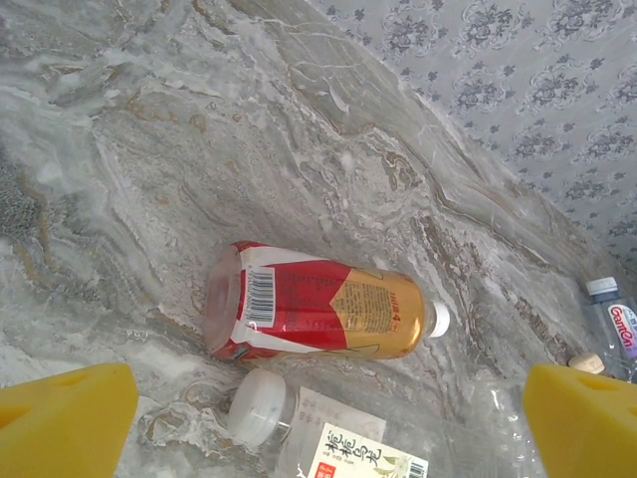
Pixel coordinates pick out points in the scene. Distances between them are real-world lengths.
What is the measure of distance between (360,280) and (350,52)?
300mm

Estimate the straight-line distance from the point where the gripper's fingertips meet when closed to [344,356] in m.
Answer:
0.167

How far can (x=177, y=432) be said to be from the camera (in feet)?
0.743

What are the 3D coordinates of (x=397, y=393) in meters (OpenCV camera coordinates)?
(0.060, 0.125, 0.316)

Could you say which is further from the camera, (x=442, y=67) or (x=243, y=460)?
(x=442, y=67)

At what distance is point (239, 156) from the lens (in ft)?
1.025

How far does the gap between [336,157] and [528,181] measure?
0.362 m

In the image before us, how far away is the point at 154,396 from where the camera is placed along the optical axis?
0.226 metres

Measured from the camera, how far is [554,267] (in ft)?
1.684

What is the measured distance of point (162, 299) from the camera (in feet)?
0.808

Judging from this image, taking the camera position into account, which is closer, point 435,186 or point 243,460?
point 243,460

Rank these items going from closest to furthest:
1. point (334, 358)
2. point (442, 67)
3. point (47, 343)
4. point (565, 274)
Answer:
point (47, 343)
point (334, 358)
point (442, 67)
point (565, 274)

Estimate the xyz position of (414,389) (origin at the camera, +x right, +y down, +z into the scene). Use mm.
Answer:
(76, 126, 326)

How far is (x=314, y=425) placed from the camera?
0.740ft

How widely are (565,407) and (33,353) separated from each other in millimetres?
239

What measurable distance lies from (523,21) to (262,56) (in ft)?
0.906

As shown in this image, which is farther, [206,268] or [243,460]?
[206,268]

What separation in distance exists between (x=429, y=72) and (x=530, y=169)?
215mm

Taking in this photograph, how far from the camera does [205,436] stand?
0.765 ft

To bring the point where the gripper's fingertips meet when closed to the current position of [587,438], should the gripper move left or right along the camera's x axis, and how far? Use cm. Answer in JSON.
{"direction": "right", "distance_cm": 4.7}

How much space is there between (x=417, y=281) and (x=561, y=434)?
11.59 inches

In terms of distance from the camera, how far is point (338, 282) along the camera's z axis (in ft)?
0.792

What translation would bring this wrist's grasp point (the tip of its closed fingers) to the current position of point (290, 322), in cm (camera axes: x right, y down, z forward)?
(-2.0, 1.0, 12.2)

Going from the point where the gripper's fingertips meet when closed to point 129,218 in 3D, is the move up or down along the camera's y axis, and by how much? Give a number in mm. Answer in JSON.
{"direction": "up", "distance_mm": 49}

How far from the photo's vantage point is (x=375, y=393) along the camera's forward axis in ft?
1.000

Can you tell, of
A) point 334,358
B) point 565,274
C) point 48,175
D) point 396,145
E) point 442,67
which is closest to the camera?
point 48,175

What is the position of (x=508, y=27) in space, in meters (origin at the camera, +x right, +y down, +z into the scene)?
(0.198, -0.228, 0.414)
